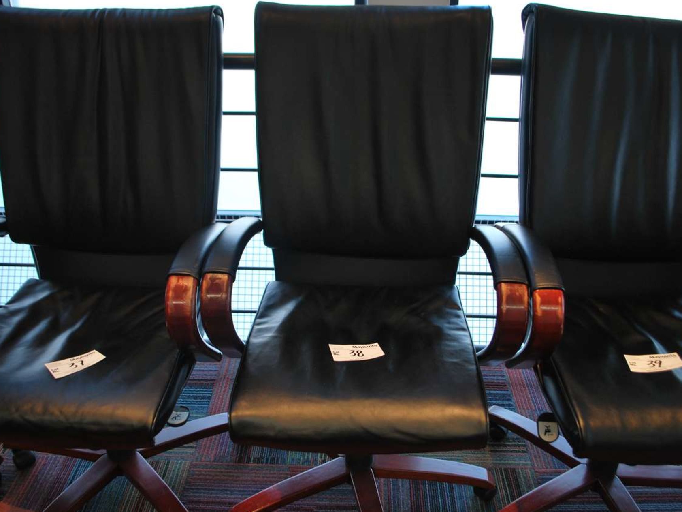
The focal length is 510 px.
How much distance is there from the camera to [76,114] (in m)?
1.24

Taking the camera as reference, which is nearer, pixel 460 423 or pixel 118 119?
pixel 460 423

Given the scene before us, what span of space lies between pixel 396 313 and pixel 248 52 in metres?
0.82

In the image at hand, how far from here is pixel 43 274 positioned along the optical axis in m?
1.40

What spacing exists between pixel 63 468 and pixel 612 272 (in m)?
1.57

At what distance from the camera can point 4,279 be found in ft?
6.74

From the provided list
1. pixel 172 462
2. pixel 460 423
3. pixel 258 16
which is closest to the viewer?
pixel 460 423

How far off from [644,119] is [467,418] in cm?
85

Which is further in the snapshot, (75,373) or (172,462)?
(172,462)

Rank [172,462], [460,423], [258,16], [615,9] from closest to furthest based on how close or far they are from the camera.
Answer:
1. [460,423]
2. [258,16]
3. [172,462]
4. [615,9]

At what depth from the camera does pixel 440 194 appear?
4.01 feet

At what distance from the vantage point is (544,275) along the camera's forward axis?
3.07 ft

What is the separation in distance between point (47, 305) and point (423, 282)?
3.11 feet

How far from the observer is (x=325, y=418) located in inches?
35.6

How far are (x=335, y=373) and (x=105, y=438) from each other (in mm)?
430

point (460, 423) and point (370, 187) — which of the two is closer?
point (460, 423)

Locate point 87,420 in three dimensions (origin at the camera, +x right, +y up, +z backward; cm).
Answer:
(-45, -30, -91)

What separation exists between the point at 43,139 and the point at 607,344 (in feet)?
4.57

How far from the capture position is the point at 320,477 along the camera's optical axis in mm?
1232

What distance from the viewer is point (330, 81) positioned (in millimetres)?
1185

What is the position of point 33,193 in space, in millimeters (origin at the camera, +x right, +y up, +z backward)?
(-765, 156, -1260)

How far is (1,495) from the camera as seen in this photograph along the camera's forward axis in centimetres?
131

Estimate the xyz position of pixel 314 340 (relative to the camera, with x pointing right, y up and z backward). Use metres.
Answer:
(-0.06, -0.18, -1.09)
